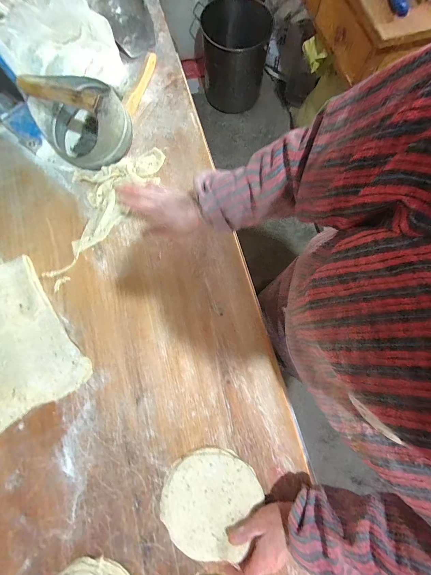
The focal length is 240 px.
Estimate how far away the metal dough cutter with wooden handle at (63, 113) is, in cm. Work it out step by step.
Edge pixels: (17, 77), (127, 153)
Physical size ≈ 27.9 cm
Size in pixels = √((127 - 17)² + (153 - 77)²) = 134 px
Distance = focal length × physical size / size in pixels = 240 × 27.9 / 134 = 50.0 cm
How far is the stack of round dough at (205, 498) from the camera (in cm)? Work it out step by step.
Edge pixels: (212, 447), (212, 562)
Physical size ≈ 19.6 cm
Size in pixels = 562 - 447 = 115 px
Distance = focal length × physical size / size in pixels = 240 × 19.6 / 115 = 40.9 cm
